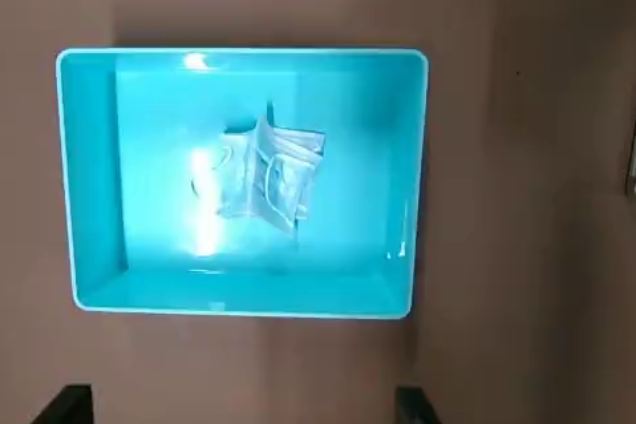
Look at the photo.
What's the vertical misalignment between the gripper heading and the used mask, seen in the wrist cam?
1) up 5.6 centimetres
2) down 5.6 centimetres
1

Sideways, where's the blue box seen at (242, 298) compared to the fingertips?
1) right 3.0 centimetres
2) left 3.0 centimetres
2

The blue box — depth?
1) 25.4 centimetres
2) 52.1 centimetres
3) 12.4 centimetres
2

